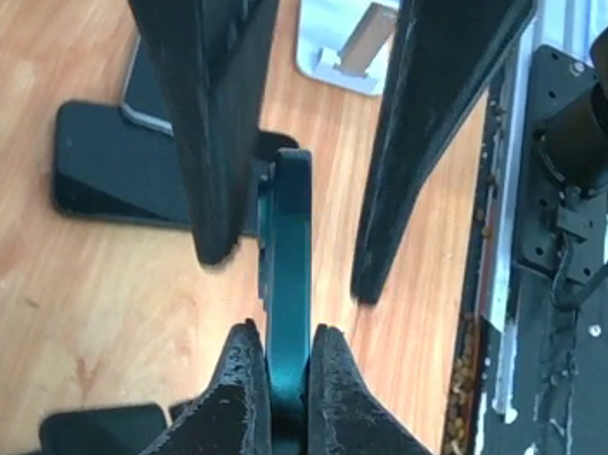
The camera is separated from the spot at x=64, y=336 by 377 millimeters.
In camera coordinates, the spot at x=485, y=161 has a depth of 538 millimeters.
The estimated depth of the spot at x=383, y=165 from the camera is 132 millimeters.
